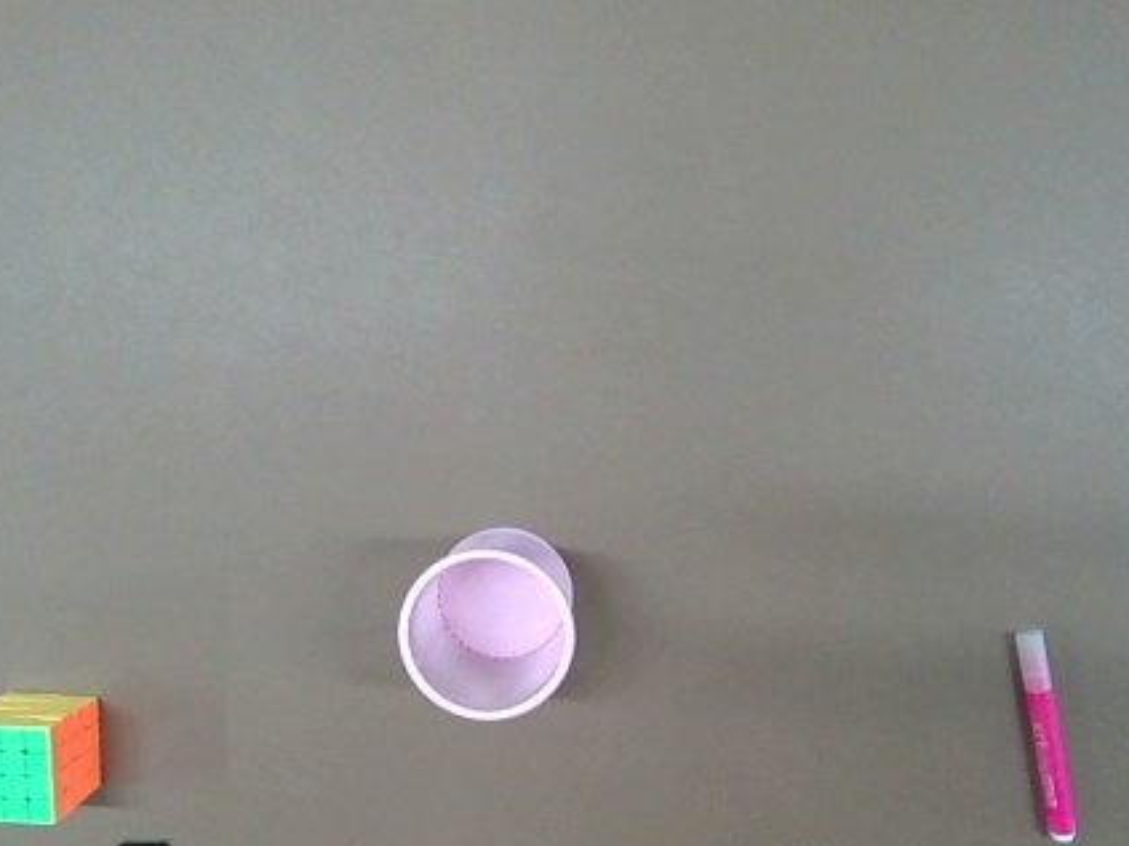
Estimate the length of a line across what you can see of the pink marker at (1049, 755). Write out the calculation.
Physical span: about 12.9 cm
Opposite edges: (1029, 630), (1063, 841)
Apparent span = sqrt((1063 - 1029)^2 + (841 - 630)^2) = 214 px
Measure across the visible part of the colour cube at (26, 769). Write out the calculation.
Physical span: about 8.0 cm
Opposite edges: (26, 692), (26, 823)
Apparent span = 823 - 692 = 131 px
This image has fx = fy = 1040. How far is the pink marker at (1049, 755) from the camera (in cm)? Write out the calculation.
Depth = focal length * physical span / apparent span = 1040 * 12.9 / 214 = 62.7 cm
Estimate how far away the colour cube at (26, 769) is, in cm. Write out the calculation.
Depth = focal length * physical span / apparent span = 1040 * 8.0 / 131 = 63.5 cm
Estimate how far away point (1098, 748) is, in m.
0.61
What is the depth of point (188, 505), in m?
0.62
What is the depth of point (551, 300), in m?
0.59
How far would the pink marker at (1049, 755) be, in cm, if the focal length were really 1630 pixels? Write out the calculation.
Depth = focal length * physical span / apparent span = 1630 * 12.9 / 214 = 98.3 cm
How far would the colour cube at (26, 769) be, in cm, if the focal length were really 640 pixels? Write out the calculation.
Depth = focal length * physical span / apparent span = 640 * 8.0 / 131 = 39.1 cm
